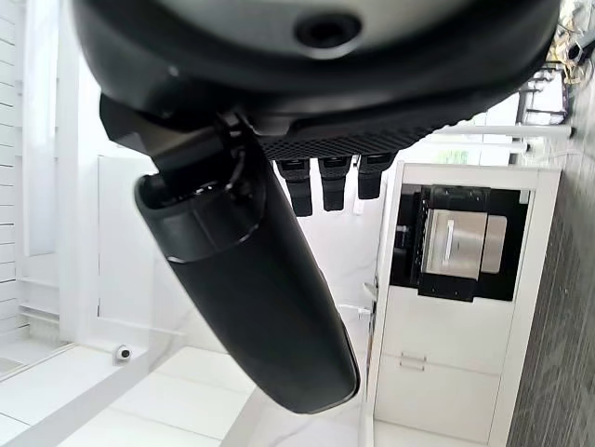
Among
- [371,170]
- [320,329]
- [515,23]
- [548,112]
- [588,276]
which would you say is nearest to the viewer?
[515,23]

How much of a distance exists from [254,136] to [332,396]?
83mm

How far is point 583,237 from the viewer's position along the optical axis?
3.600 ft

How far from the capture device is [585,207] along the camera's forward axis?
110.7cm

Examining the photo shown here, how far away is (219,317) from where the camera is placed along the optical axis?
7.1 cm

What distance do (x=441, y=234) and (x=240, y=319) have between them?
51.19 inches

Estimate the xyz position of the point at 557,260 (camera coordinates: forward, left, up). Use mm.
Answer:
(1226, -1148, -127)

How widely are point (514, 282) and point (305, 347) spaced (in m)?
1.65

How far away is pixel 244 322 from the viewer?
0.237ft

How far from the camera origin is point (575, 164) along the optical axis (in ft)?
3.90

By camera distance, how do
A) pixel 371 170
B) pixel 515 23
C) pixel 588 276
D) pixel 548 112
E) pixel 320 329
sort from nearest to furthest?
pixel 515 23 → pixel 320 329 → pixel 371 170 → pixel 588 276 → pixel 548 112

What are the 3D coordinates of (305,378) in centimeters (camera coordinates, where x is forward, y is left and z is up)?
(8.5, -0.3, -4.5)

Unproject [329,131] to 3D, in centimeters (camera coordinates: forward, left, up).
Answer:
(6.0, -0.7, 2.2)

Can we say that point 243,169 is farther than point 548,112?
No

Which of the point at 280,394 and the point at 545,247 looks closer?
the point at 280,394

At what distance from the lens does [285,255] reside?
6.9 centimetres

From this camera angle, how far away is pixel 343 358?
0.09 metres

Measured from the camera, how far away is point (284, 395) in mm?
87

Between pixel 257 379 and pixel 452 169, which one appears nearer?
pixel 257 379

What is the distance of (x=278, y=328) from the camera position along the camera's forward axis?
2.93 inches

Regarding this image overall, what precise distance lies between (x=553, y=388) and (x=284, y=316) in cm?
161.7

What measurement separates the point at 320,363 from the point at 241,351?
0.96 inches

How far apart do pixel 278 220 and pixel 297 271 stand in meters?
0.01
